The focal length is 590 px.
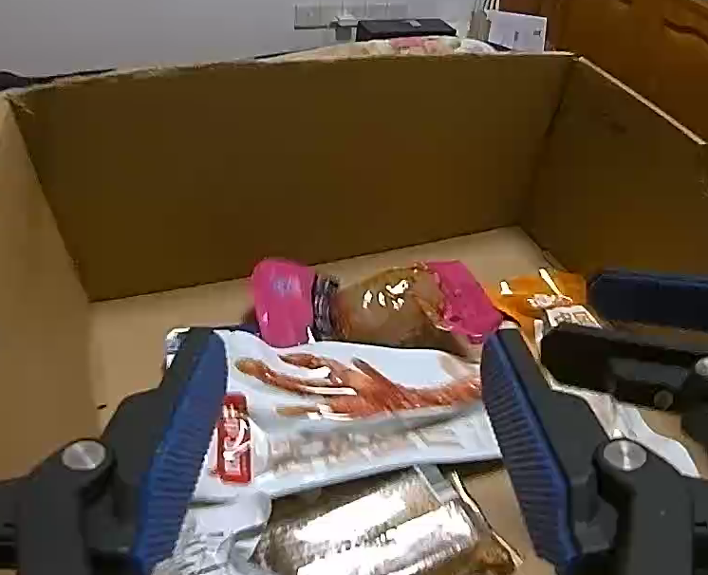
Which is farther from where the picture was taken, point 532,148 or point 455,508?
point 532,148

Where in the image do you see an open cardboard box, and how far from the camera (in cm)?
[286, 169], 28.0 cm

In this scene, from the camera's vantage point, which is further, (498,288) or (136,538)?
(498,288)

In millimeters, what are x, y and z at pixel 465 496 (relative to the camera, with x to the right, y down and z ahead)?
(45, 87, 227)

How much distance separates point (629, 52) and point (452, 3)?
0.81 metres

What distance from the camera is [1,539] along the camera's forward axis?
0.07 meters

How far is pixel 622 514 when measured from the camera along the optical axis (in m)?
0.07

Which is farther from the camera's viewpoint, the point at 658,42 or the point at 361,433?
the point at 658,42

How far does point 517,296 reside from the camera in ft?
1.03

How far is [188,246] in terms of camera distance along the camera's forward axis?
0.943ft

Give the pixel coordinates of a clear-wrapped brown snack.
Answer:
(390,539)

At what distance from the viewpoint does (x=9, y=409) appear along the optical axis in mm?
141

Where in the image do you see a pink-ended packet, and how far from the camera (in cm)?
[381, 306], 27.7 cm

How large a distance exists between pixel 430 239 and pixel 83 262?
20.0 cm

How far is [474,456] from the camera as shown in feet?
0.78

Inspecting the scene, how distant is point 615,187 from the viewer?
29.8cm

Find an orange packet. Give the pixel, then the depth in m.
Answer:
(542, 297), 0.313 m

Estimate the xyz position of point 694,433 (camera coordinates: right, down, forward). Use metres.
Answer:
(0.078, 0.037, 0.117)

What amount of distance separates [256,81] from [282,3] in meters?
1.76

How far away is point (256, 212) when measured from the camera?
0.29 meters

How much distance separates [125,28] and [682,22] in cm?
166.7

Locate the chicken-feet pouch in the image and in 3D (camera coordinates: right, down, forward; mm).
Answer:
(362,406), at (3, 49, 238)
